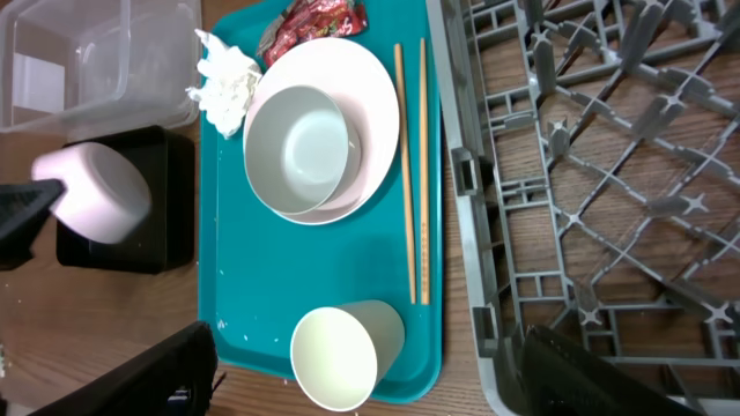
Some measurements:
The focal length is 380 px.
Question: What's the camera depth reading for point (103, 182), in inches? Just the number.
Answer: 15.0

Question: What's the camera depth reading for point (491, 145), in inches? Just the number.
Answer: 11.9

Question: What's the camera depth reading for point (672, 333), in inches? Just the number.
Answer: 9.8

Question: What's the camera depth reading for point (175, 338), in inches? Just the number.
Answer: 3.2

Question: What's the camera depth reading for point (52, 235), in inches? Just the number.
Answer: 26.0

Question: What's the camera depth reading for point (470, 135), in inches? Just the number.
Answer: 9.9

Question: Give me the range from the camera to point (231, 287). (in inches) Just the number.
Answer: 17.6

